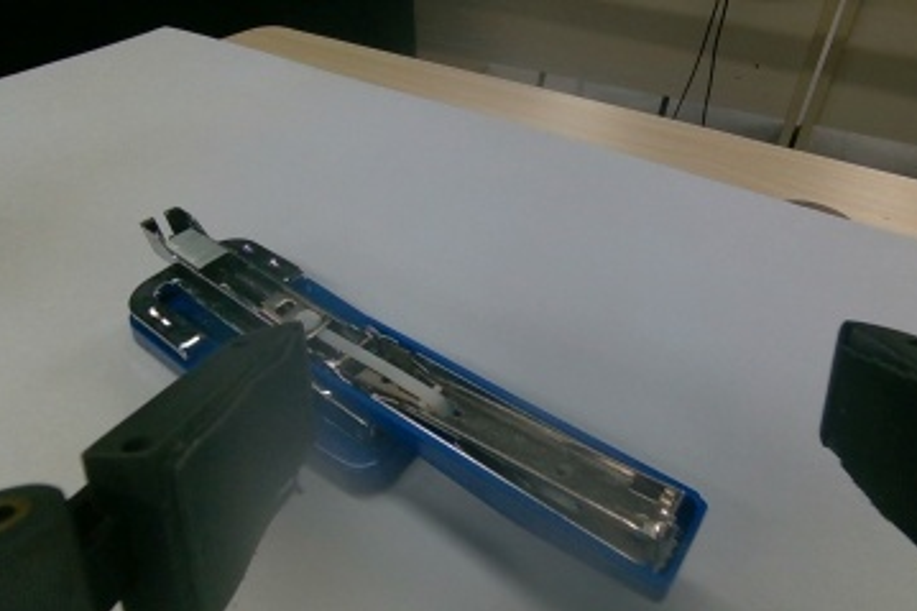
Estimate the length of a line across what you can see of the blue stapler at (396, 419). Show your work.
Real size ≈ 4.7 cm
Edges: (358, 489), (434, 353)
Size in pixels = sqrt((434 - 358)^2 + (489 - 353)^2) = 156 px
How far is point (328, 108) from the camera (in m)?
0.360
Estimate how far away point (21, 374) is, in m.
0.202
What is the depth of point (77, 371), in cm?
20.2
